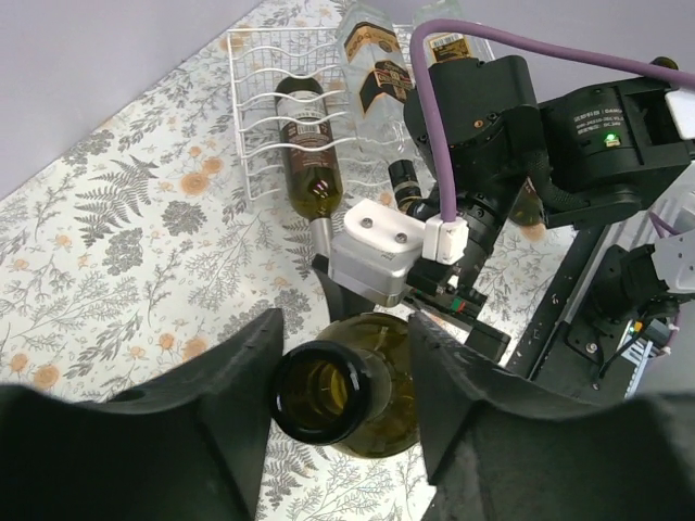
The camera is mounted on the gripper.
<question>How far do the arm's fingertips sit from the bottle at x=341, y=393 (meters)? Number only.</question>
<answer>0.034</answer>
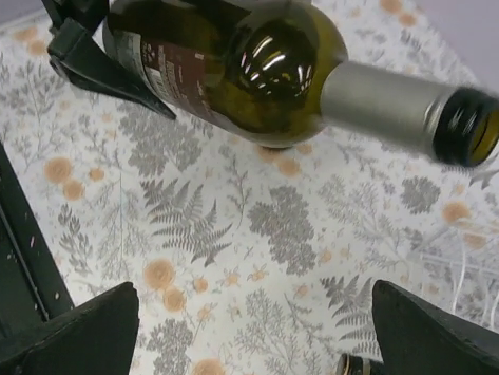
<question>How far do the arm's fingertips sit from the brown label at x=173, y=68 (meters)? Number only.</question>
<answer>0.154</answer>
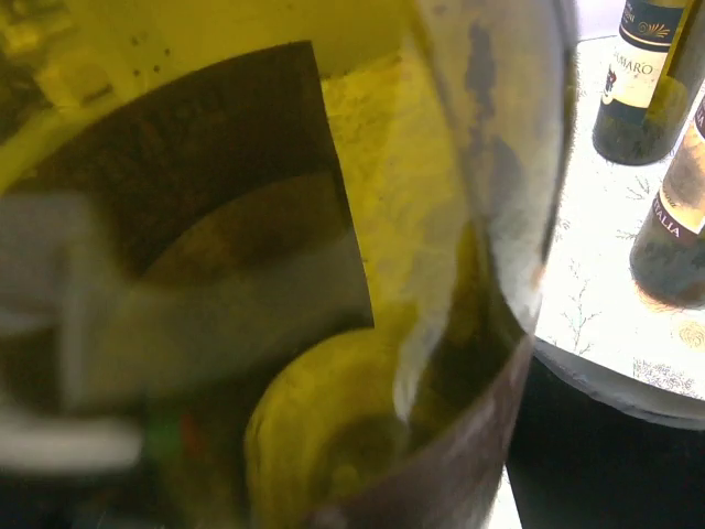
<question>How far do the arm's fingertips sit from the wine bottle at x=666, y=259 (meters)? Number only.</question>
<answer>0.273</answer>
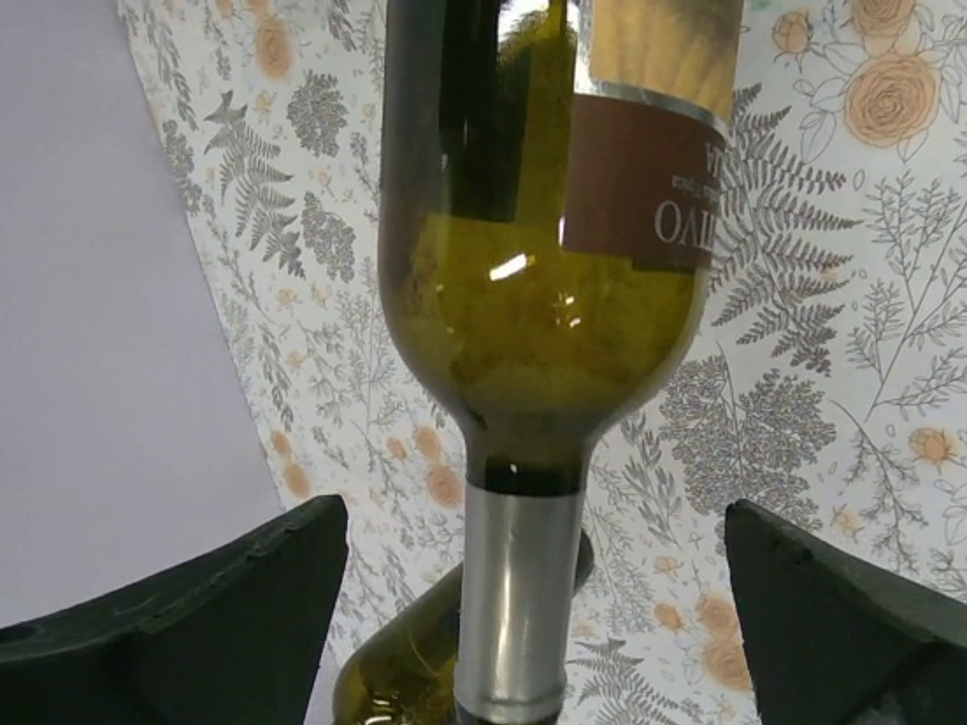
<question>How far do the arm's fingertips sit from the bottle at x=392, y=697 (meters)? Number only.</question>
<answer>0.265</answer>
